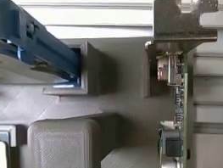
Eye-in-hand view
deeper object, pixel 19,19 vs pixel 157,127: Pixel 157,127
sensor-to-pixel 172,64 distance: 15 centimeters
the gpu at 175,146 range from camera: 15 centimeters
